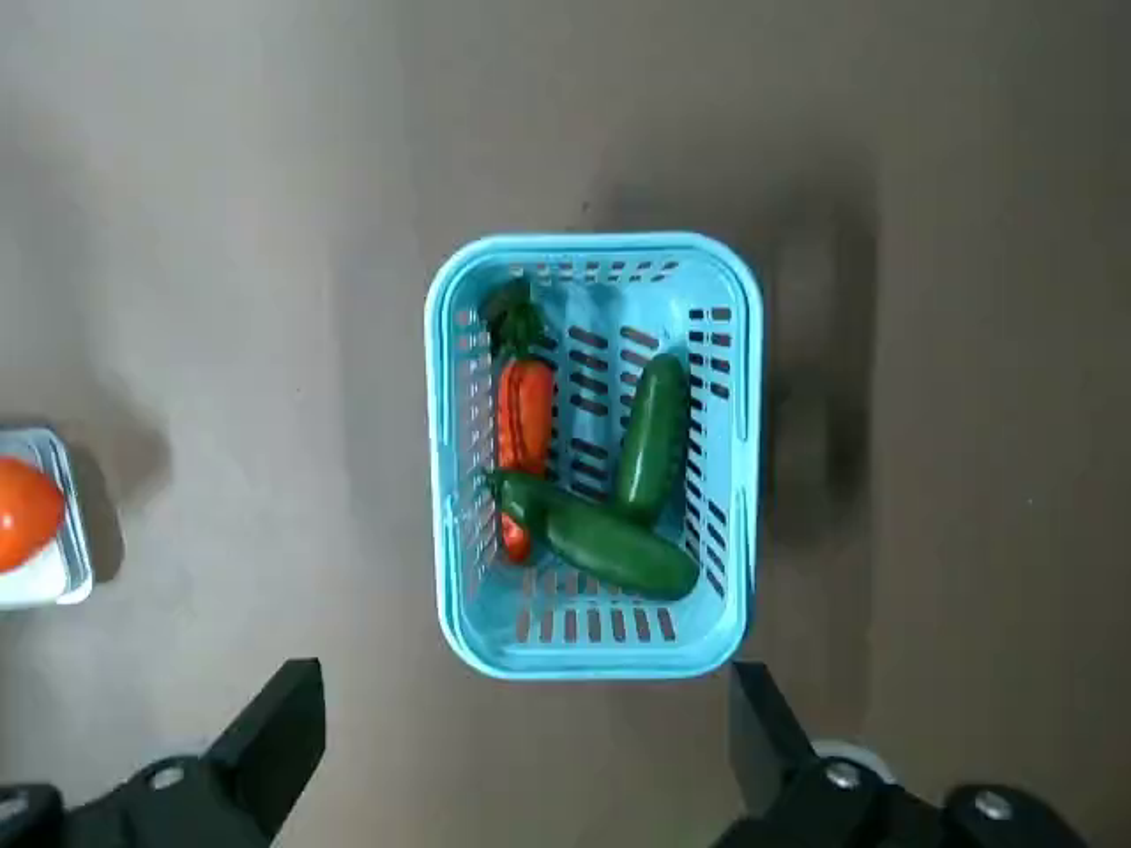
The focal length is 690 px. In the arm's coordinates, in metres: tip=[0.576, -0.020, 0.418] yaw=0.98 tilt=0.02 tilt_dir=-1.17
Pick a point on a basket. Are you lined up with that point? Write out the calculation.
Basket: at (622, 299)
Where the gripper would land: (565, 425)
Gap right in the picture ≈ 0.047 m
Gap up in the picture ≈ 0.102 m
Picture right, in the arm's axes = (cos(yaw), sin(yaw)) = (cos(0.98), sin(0.98)) = (0.557, 0.830)
Picture up, in the arm's axes = (-sin(yaw), cos(yaw)) = (-0.830, 0.557)
Move = gap right · picture right + gap up · picture up = 0.047 · (0.557, 0.830) + 0.102 · (-0.830, 0.557) = (-0.058, 0.096) m
Goal = tip + move = (0.576, -0.020) + (-0.058, 0.096) = (0.518, 0.076) m
Distance to move = √((-0.058)² + 0.096²) = 0.112 m
Lined up (within 0.02 m)? 0.112 ≥ 0.02, so no
